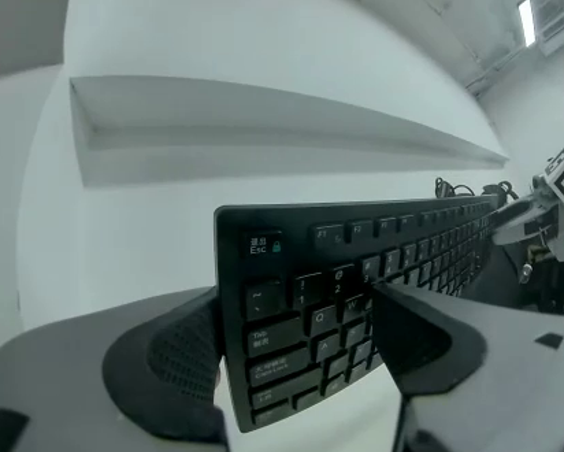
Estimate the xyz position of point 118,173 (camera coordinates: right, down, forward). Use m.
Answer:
(-0.358, -0.098, 0.381)

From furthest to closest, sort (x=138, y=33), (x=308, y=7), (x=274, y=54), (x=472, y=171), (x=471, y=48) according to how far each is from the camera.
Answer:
1. (x=471, y=48)
2. (x=472, y=171)
3. (x=308, y=7)
4. (x=274, y=54)
5. (x=138, y=33)

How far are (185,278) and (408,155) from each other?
1.056 m

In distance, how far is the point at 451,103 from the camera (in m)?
1.122

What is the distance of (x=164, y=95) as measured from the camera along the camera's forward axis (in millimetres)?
341

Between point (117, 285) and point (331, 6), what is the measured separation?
4.692ft

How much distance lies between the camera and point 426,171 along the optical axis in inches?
36.29

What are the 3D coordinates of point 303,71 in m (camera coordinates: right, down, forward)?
(0.050, -0.399, 0.442)

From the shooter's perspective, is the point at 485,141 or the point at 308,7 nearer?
the point at 308,7

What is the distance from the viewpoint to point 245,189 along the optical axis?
0.497 m

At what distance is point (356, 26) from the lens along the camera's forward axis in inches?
28.93

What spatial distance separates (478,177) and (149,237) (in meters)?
2.367

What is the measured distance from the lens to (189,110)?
407 millimetres

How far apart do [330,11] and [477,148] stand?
168.4 cm

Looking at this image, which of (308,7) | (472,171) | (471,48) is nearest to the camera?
(308,7)

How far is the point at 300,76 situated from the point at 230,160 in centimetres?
28.4

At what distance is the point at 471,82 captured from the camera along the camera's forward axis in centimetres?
223.7

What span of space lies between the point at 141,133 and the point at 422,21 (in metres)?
2.891

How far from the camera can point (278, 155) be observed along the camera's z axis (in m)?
0.559

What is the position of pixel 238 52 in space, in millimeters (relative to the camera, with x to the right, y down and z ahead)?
(-108, -386, 365)

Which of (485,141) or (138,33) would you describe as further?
(485,141)

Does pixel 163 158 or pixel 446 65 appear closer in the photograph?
pixel 163 158

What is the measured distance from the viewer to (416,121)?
0.674 meters
